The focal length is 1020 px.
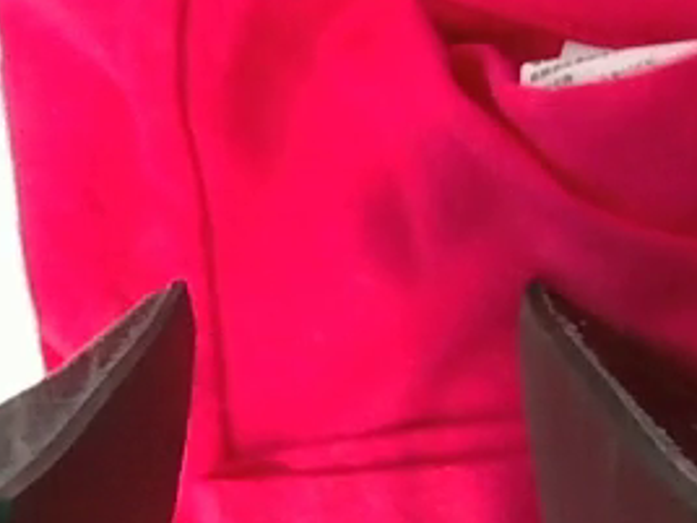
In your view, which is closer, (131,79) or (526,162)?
(526,162)

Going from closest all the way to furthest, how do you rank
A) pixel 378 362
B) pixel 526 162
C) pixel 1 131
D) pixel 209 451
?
pixel 526 162 → pixel 378 362 → pixel 209 451 → pixel 1 131

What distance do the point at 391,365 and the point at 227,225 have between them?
0.042m

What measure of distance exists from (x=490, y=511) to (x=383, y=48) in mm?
75

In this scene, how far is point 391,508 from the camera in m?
0.170

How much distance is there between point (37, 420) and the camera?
98 mm

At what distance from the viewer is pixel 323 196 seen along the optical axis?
175 mm

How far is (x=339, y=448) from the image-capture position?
175 mm

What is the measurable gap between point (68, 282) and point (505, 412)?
10.6 centimetres

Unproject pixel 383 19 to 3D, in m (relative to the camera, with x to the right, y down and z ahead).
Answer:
(0.006, -0.040, 0.165)

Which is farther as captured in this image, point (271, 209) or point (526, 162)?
point (271, 209)

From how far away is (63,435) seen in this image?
0.308ft

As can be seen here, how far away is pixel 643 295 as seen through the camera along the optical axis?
13.8 centimetres

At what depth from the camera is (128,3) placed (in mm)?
193

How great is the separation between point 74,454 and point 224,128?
0.101m

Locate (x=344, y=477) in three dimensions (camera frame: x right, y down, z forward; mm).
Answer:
(-1, 36, 175)

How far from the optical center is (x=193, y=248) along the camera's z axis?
0.190 m

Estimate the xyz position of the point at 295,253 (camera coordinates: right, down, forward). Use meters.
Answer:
(-0.009, -0.002, 0.179)

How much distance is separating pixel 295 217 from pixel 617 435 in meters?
0.092

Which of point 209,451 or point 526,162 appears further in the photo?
point 209,451

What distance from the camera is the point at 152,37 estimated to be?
0.188 m

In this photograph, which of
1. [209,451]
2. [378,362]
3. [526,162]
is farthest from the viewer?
[209,451]
